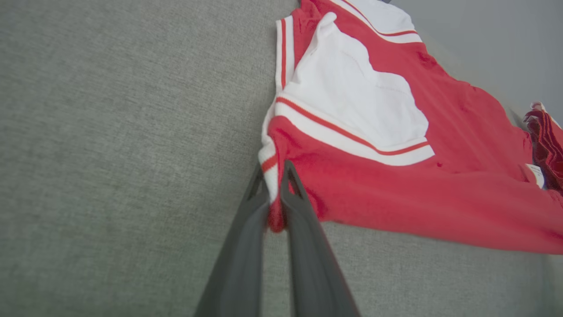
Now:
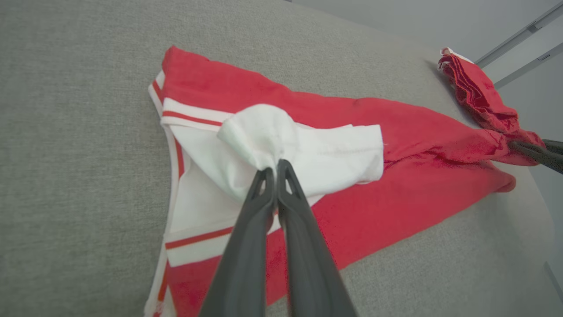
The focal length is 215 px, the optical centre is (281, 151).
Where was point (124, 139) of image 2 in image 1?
[249, 63]
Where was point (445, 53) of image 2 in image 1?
[536, 107]
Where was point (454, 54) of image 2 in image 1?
[545, 111]
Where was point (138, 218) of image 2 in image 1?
[244, 128]
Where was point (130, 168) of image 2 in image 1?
[248, 87]
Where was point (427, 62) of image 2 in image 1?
[511, 111]
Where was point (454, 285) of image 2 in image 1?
out of view
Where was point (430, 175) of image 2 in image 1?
[498, 211]
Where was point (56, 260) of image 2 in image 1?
[174, 131]
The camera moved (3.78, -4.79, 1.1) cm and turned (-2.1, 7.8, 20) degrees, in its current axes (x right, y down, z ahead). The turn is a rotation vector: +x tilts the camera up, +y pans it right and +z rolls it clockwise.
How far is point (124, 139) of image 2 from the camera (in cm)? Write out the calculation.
In image 1: (249, 63)
Lens distortion: small
Without the rotation = (249, 63) rotated by (2.1, -7.8, -20) degrees = (186, 73)
Shift in y = 73 - 139 = -66 px
Pixels from centre = 73 - 151 = -78 px
Depth = (focal length × move down - pixels from centre × move ahead) / shift = (215 × (-4.79) - (-78) × 1.1) / (-66) = (-1029.85 - (-85.8)) / (-66) = -944.05 / (-66) = 14.3 cm
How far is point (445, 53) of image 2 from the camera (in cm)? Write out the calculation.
In image 1: (536, 107)
Lens distortion: too large to triangulate
Depth by eye ≈ 39.2 cm
